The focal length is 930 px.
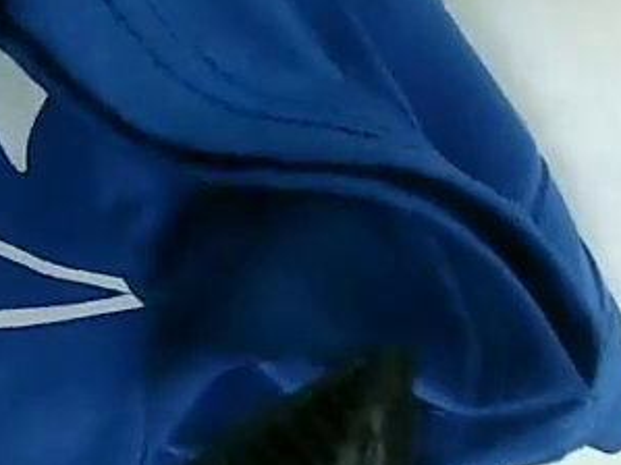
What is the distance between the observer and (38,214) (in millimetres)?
177

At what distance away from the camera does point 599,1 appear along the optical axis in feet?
0.56

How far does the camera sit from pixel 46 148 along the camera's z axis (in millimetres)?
173

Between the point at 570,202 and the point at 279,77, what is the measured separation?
0.06 meters

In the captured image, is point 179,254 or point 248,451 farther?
point 179,254

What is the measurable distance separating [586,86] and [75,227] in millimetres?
97

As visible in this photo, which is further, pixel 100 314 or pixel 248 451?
pixel 100 314

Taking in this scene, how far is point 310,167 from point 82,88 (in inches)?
1.57

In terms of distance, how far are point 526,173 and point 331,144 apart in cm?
3.4

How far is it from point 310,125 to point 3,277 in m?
0.06

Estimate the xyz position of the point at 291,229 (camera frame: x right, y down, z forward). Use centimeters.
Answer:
(-0.3, -0.1, 16.7)

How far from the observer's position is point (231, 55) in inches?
6.38

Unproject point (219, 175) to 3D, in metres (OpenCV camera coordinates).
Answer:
(-0.015, -0.010, 0.165)

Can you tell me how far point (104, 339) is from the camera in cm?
18.2

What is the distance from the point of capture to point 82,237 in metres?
0.18

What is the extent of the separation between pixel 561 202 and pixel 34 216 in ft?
0.31

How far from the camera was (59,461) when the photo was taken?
188 mm

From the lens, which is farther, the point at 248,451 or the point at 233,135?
the point at 233,135

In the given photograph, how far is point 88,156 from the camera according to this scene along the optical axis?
17.3cm

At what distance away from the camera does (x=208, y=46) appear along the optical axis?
0.531 feet

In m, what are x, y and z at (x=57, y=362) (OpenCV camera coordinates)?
(-0.046, 0.024, 0.184)
